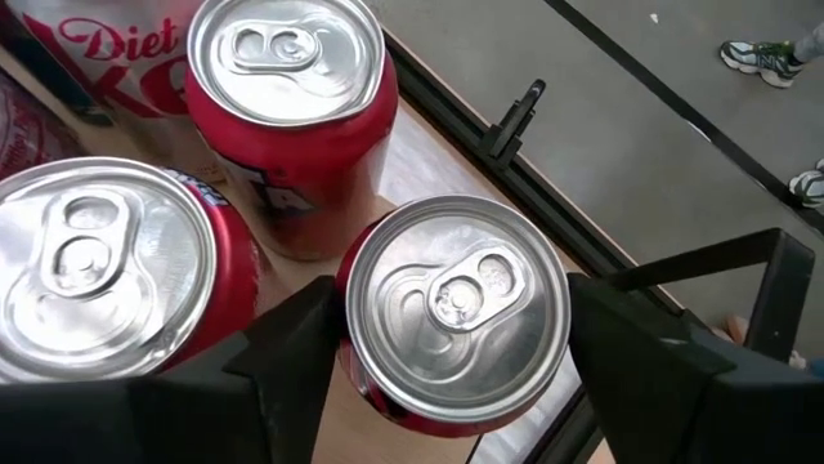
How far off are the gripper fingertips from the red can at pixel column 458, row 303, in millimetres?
About 15 mm
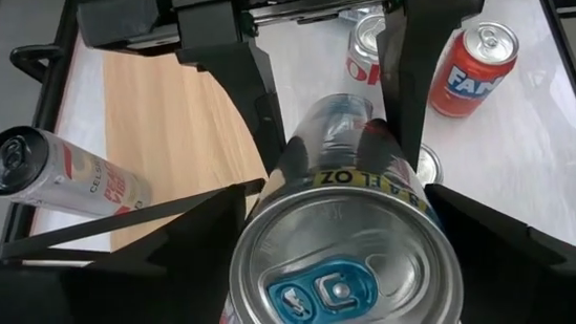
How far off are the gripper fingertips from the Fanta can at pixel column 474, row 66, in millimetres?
About 297 mm
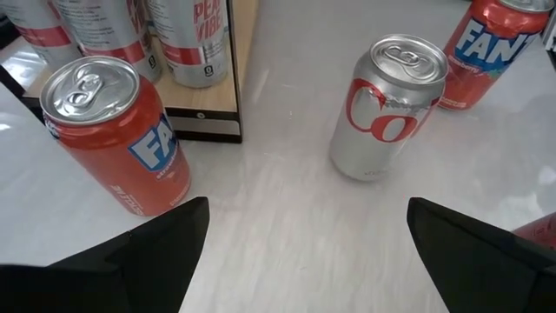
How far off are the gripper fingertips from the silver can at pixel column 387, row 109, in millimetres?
About 118 mm
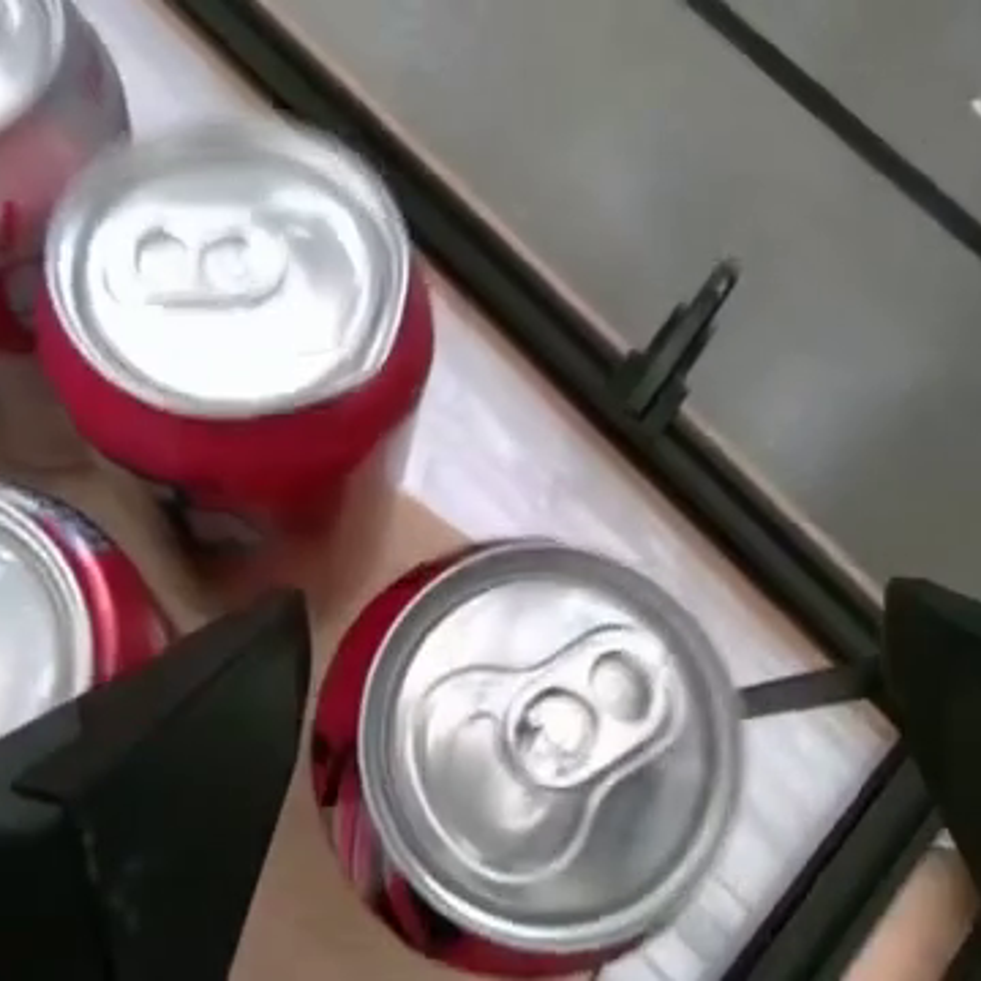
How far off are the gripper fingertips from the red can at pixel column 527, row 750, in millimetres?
About 18 mm
